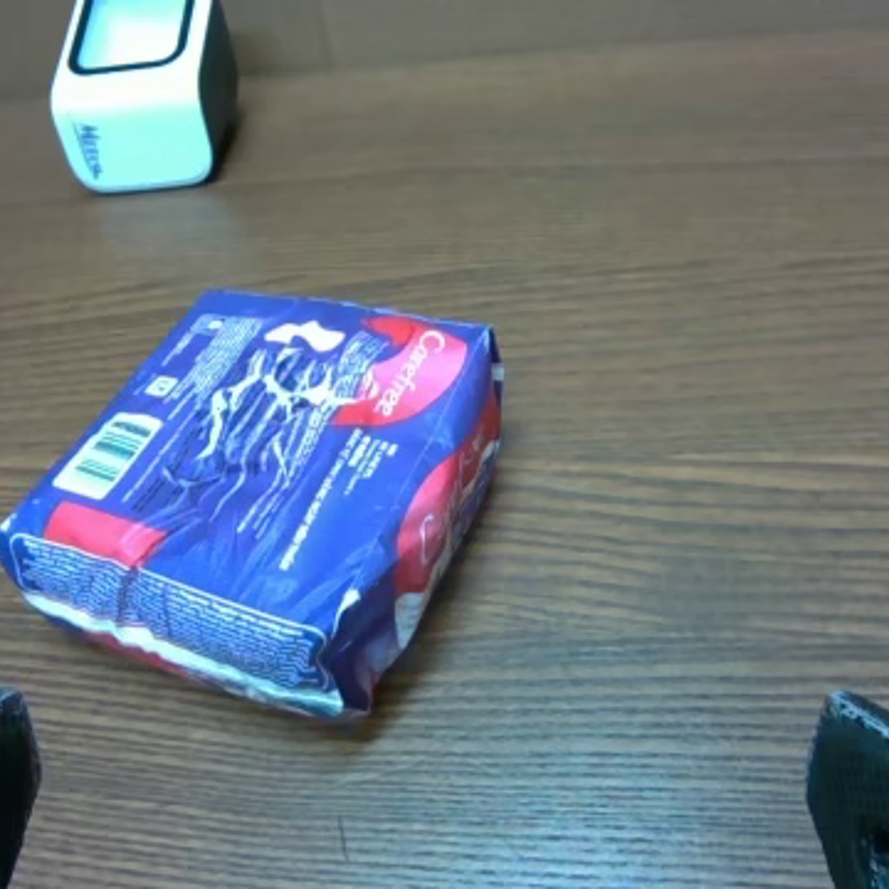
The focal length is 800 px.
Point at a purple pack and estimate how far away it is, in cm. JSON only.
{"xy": [235, 534], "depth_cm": 21.6}
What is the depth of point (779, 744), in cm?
21.5
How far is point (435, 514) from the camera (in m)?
0.23
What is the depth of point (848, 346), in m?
0.31
